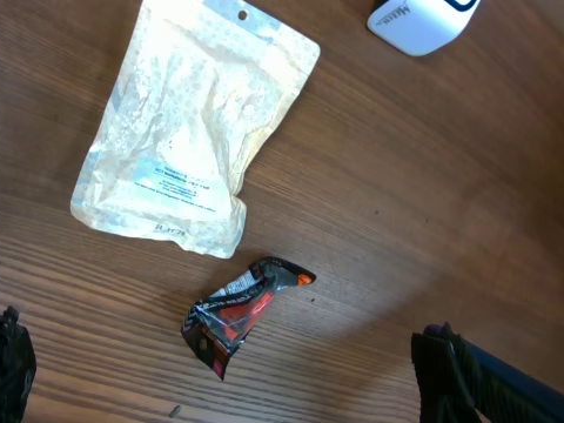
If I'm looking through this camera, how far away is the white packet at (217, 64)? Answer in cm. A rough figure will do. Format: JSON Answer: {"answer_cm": 32}
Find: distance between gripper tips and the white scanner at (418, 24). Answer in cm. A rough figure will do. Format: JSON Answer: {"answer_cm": 42}
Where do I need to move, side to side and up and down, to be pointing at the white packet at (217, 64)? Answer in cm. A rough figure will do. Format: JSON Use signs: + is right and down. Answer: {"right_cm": -1, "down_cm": -4}
